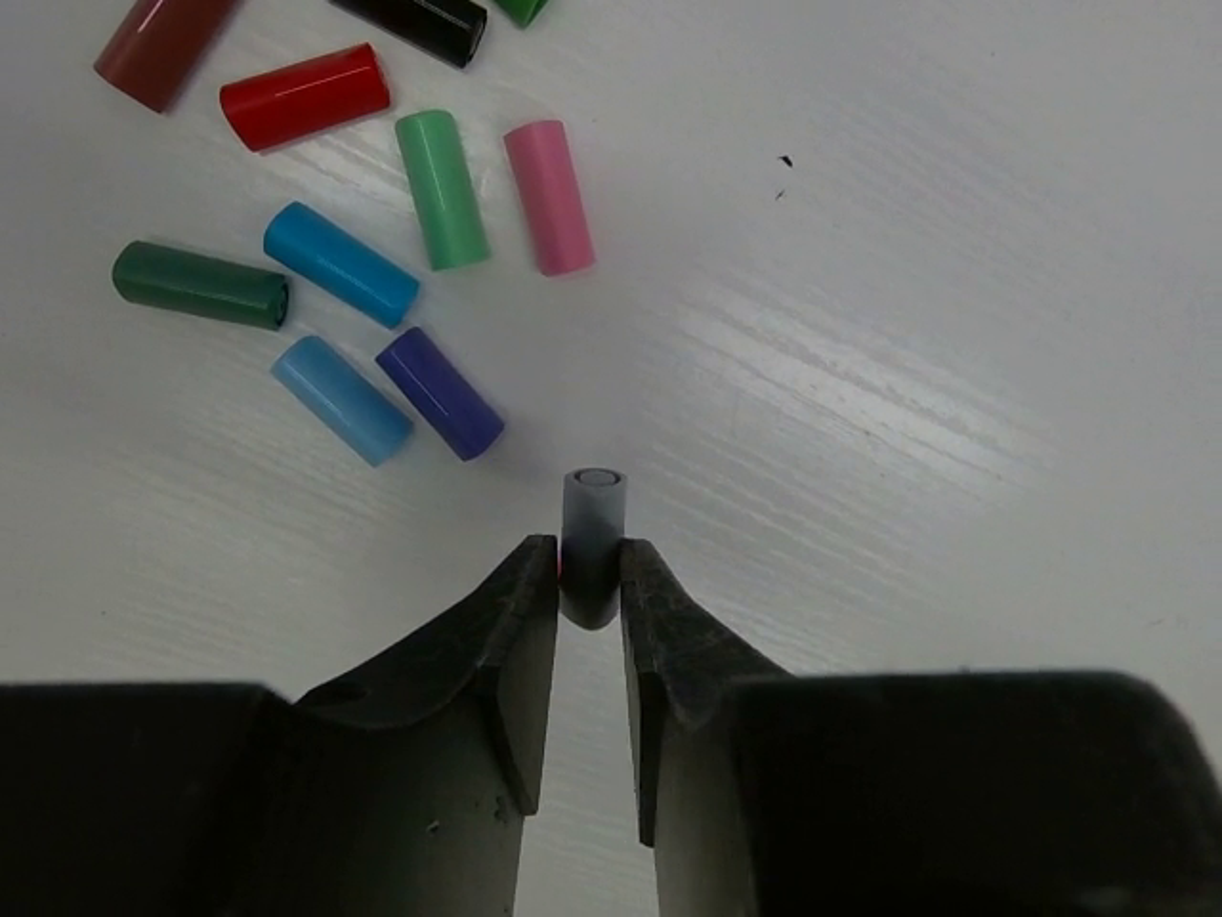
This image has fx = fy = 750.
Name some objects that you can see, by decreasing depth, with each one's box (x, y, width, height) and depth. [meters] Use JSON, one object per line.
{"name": "blue marker cap", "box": [376, 329, 128, 133], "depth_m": 0.160}
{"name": "blue marker cap", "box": [271, 336, 141, 130], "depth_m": 0.157}
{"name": "pink marker cap", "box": [504, 120, 92, 157], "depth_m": 0.151}
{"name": "blue marker cap", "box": [263, 203, 157, 126], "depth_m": 0.149}
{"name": "green marker cap", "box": [395, 111, 96, 160], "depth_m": 0.148}
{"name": "dark green marker cap", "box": [113, 243, 177, 88], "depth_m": 0.146}
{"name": "red marker cap", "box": [220, 44, 171, 109], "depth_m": 0.143}
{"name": "brown marker cap", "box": [95, 0, 146, 113], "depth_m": 0.137}

